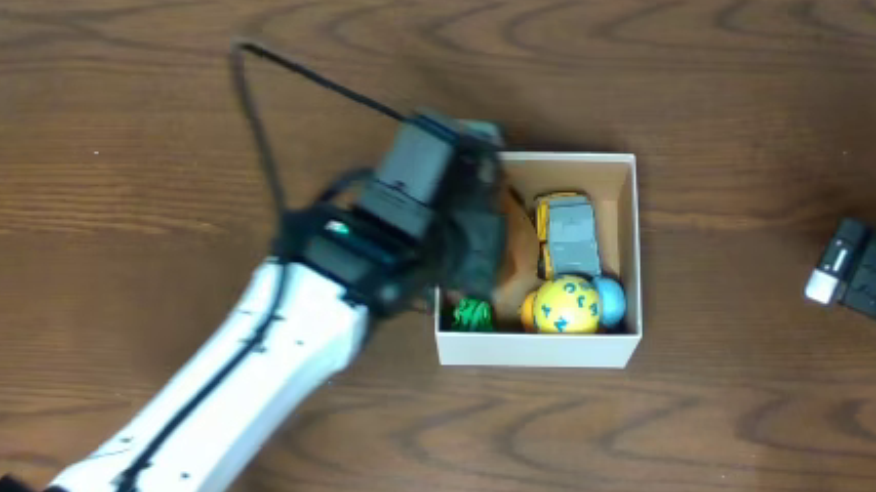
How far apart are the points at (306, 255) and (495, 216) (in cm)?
20.1
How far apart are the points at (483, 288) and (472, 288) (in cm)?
0.8
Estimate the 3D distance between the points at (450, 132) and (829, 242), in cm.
33.7
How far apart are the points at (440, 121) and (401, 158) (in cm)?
3.3
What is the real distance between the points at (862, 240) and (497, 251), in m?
0.285
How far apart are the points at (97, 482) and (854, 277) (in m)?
0.548
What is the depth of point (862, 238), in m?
0.724
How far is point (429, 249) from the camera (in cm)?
62.6
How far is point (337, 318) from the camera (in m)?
0.508
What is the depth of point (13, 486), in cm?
41.6
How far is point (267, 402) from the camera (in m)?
0.477
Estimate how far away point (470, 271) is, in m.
0.703
